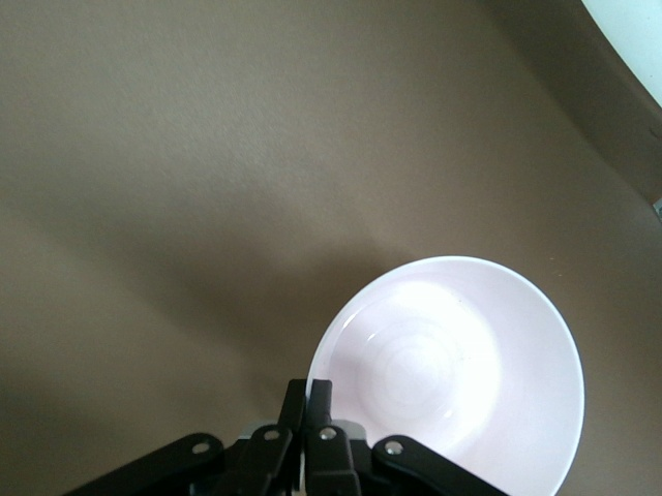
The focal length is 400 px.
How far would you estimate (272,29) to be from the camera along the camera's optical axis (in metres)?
0.205

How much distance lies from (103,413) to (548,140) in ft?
1.009

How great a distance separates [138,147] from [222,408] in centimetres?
15.2

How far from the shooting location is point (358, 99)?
22.0cm

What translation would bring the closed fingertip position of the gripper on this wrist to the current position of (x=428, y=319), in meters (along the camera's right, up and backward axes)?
(0.057, 0.029, -0.035)

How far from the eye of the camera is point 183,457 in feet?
0.345

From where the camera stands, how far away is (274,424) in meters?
0.124

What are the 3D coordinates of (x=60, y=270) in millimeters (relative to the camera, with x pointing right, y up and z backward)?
(-138, -9, -201)

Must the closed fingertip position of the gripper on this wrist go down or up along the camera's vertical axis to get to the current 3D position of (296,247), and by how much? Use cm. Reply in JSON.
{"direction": "up", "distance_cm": 6.5}

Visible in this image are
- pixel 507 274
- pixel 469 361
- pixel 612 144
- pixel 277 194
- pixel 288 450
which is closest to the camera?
pixel 288 450

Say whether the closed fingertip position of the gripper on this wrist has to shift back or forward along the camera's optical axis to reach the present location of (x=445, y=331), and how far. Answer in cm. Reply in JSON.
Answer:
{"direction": "forward", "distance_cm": 3.5}

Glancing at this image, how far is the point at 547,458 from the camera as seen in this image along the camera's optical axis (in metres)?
0.161

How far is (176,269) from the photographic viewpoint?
214 mm

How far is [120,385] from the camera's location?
0.217 meters

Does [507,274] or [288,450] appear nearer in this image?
[288,450]

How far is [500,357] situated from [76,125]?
23.2cm

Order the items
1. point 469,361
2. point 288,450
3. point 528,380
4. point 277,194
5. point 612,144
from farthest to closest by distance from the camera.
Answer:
point 612,144 → point 277,194 → point 469,361 → point 528,380 → point 288,450

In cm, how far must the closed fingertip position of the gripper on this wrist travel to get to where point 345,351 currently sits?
3.8

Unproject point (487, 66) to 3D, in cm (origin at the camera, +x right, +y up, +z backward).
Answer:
(9.0, 10.9, -23.4)

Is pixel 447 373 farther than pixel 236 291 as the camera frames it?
No

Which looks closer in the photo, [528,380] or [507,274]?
[507,274]

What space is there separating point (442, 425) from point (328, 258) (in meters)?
0.106

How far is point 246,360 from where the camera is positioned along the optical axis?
231 millimetres

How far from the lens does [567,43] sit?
0.792ft

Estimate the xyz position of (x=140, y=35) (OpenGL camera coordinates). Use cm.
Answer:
(-9.4, 10.5, -19.2)

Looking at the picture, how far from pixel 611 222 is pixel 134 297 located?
0.996 feet

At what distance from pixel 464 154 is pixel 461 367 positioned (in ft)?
0.406
